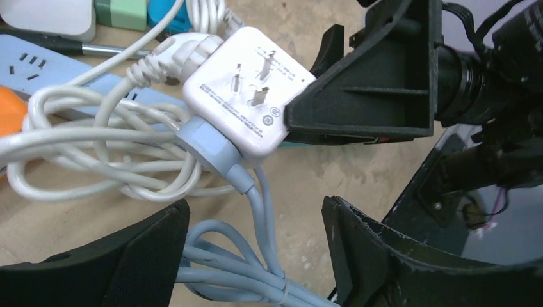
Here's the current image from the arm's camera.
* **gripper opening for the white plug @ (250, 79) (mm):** 50
